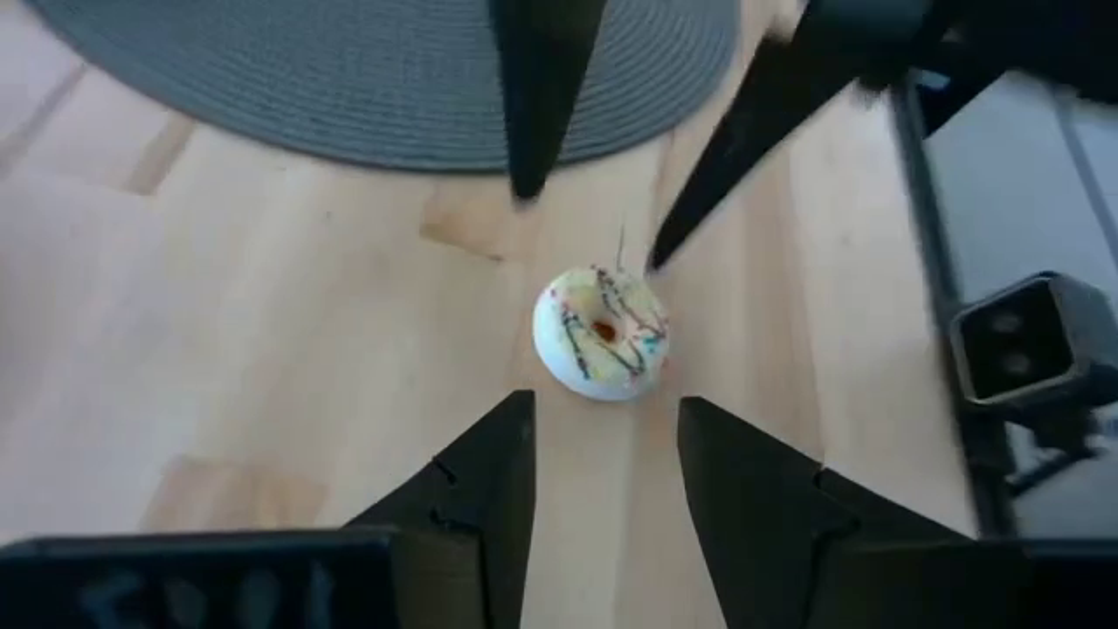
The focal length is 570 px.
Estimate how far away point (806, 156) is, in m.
0.29
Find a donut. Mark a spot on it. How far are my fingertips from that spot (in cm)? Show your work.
Where the fingertips would meet: at (616, 419), depth ~ 11.0 cm
Donut: at (600, 320), depth ~ 19.3 cm
Forward = object depth - fingertip depth = 19.3 - 11.0 = 8.3 cm
Right of the fingertips ~ 0.2 cm
Down from the fingertips ~ -1.9 cm
Straight-line distance = sqrt(forward**2 + right**2 + down**2) = sqrt(8.3**2 + 0.2**2 + (-1.9)**2) = 8.5 cm
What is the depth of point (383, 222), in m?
0.21
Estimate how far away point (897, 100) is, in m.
0.33
